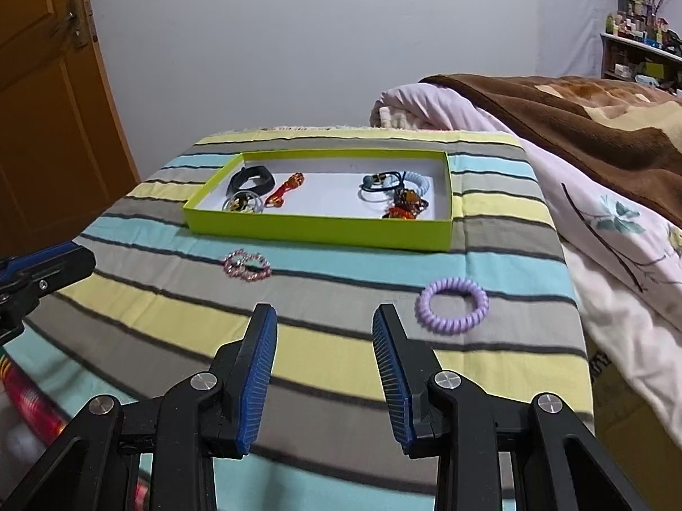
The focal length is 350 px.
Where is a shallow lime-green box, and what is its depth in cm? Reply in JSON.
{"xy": [326, 191], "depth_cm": 41.1}
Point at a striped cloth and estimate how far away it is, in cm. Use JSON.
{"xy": [326, 486], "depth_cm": 15.1}
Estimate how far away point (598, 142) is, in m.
0.506
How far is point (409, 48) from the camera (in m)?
1.366
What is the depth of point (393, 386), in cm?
8.4
